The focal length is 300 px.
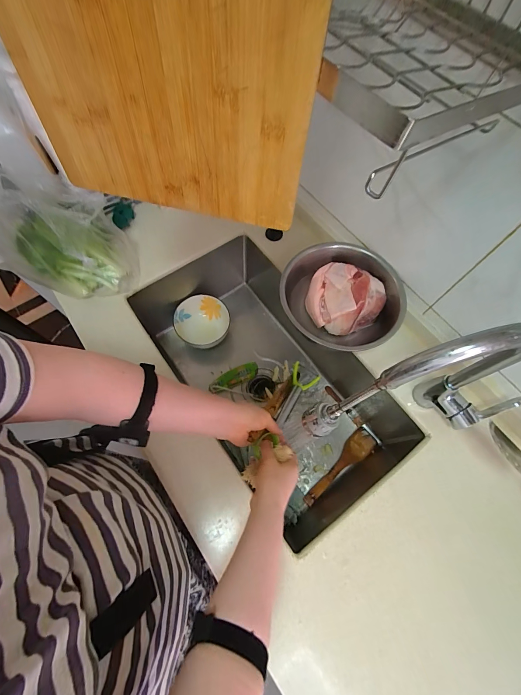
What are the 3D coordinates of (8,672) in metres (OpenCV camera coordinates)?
(-0.147, 0.189, 0.176)

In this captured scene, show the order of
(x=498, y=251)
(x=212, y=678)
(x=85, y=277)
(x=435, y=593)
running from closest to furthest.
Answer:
(x=212, y=678) < (x=498, y=251) < (x=435, y=593) < (x=85, y=277)

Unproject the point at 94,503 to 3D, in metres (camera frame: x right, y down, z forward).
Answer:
(-0.185, 0.174, 0.337)

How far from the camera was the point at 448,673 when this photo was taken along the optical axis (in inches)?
17.48

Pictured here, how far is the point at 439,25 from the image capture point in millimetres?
329

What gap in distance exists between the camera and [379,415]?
80.3cm

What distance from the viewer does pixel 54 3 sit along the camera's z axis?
0.716 ft

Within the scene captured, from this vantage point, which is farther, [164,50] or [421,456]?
[421,456]

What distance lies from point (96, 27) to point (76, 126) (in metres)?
0.088

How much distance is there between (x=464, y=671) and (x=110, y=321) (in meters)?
0.856

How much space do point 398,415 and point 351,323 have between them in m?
0.326

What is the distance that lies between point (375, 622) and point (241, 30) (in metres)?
0.717

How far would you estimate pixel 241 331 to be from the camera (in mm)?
946

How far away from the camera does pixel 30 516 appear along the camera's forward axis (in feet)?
0.790

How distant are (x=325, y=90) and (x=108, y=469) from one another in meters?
0.490

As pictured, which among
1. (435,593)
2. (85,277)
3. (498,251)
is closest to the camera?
(498,251)

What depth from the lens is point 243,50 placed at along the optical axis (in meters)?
0.209

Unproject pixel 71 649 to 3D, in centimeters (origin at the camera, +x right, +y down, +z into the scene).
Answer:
(-13.1, 21.0, 21.0)

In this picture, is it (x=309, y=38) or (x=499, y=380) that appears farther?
(x=499, y=380)

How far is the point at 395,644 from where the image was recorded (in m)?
0.458

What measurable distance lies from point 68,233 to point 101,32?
0.440 metres

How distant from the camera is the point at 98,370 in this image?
0.363 metres
